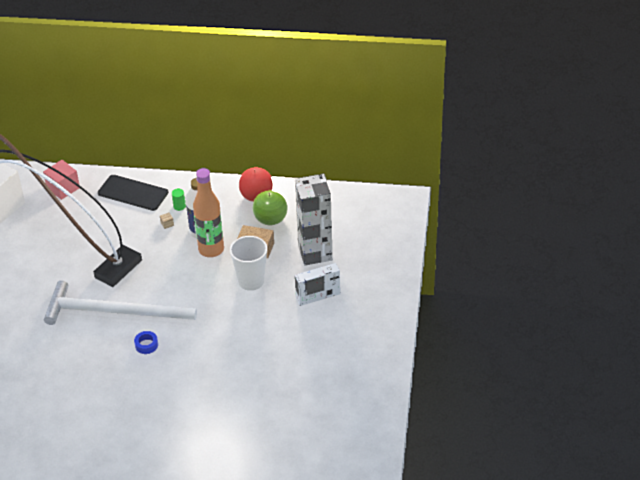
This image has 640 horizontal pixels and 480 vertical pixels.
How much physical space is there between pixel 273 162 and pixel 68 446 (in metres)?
1.201

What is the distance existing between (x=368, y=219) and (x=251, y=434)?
2.201ft

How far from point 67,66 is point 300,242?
89.3 centimetres

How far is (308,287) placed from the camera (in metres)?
3.047

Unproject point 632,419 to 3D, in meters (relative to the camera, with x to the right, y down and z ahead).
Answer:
(0.829, 0.476, 3.720)

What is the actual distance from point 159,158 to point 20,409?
1.100 m

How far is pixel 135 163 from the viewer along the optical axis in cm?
383.8

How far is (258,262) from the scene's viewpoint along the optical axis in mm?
3048

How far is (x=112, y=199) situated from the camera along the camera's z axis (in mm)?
3337

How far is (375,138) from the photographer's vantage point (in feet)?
12.039

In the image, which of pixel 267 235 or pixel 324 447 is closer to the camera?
pixel 324 447

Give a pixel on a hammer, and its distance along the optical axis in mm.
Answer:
(110, 307), 3061 mm

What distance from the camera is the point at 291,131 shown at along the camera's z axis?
3688 millimetres

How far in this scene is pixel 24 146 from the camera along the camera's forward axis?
12.614 ft

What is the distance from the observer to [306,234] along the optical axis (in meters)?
3.099

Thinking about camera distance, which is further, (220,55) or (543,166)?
(543,166)

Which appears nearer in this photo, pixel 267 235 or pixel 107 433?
pixel 107 433

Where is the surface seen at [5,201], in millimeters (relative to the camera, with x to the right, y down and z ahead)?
(-734, -90, 3272)
